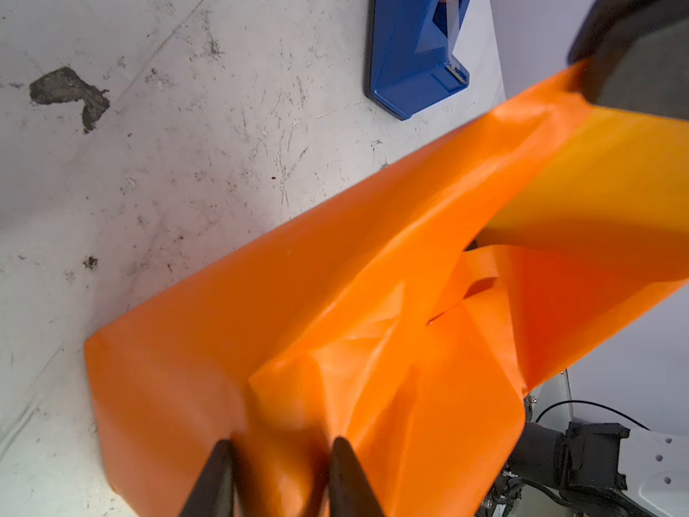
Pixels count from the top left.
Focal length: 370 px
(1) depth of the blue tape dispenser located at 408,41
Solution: approximately 30.4 cm
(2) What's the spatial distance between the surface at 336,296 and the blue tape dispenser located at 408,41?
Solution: approximately 28.3 cm
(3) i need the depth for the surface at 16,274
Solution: approximately 13.5 cm
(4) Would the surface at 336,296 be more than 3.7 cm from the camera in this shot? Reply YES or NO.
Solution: YES
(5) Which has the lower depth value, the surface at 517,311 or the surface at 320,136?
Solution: the surface at 517,311
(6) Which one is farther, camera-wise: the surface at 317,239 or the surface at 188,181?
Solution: the surface at 188,181
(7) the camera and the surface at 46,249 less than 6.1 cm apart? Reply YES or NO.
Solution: NO
